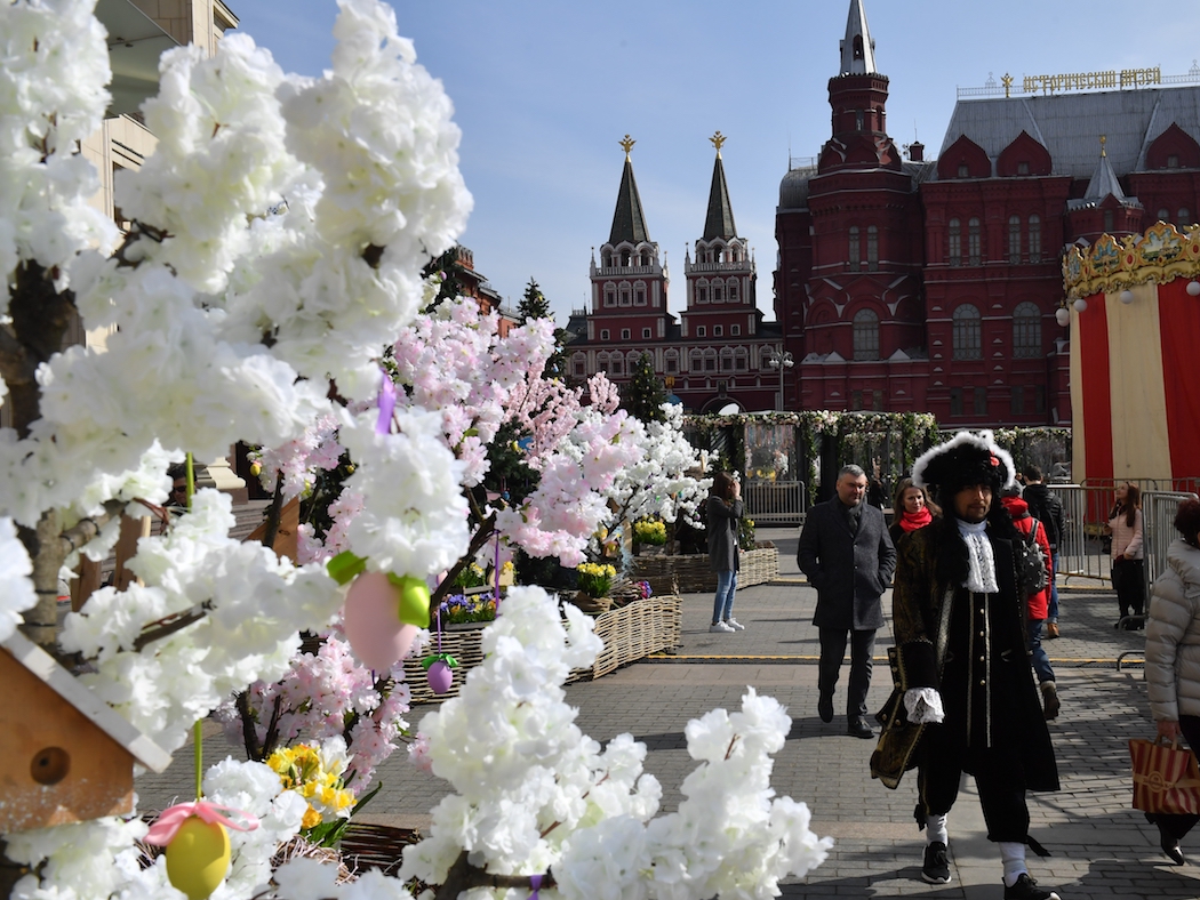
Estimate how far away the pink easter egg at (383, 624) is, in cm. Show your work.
Endpoints: (354, 579), (396, 662)
Real size ≈ 12.1 cm
Apparent size = sqrt((396 - 354)^2 + (662 - 579)^2) = 93 px
Focal length ≈ 1110 px
Distance = focal length * real size / apparent size = 1110 * 12.1 / 93 = 144.4 cm
